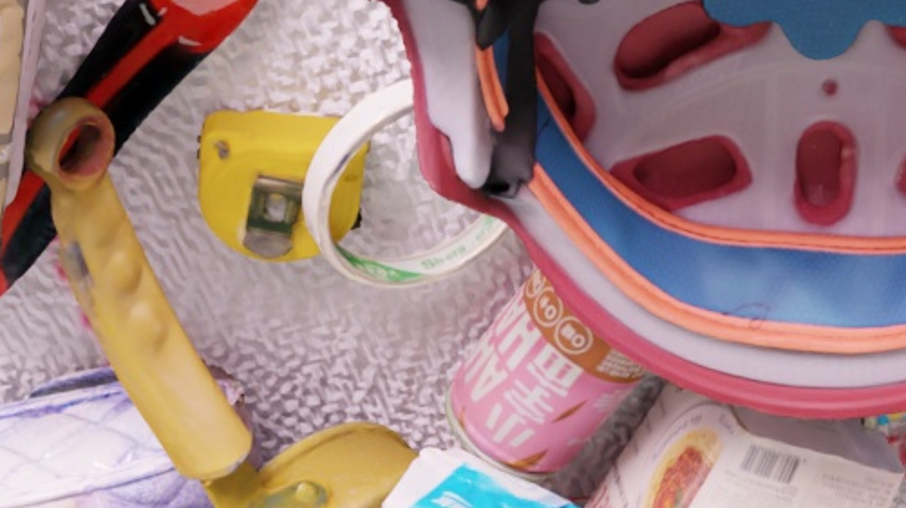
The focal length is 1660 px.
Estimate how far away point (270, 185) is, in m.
0.571
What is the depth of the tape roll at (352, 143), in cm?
58.2
